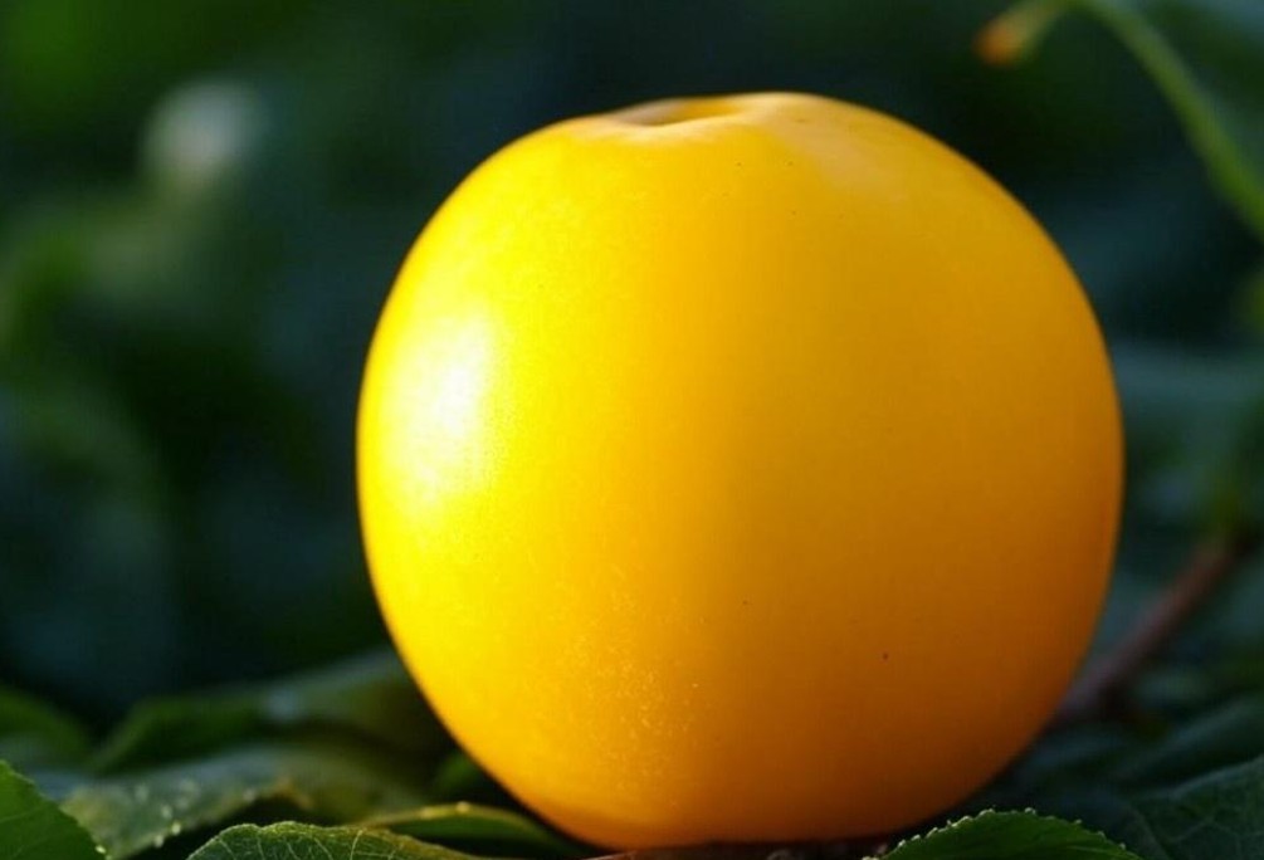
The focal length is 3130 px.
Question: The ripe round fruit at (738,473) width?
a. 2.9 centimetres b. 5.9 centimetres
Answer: a. 2.9 centimetres

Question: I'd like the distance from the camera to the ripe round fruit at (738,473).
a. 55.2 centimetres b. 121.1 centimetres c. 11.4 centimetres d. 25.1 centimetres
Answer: c. 11.4 centimetres

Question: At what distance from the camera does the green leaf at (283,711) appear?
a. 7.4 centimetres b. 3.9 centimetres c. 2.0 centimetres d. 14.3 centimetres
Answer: d. 14.3 centimetres

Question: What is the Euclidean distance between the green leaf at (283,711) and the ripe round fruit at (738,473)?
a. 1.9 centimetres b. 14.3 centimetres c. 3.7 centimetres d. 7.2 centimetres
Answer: c. 3.7 centimetres

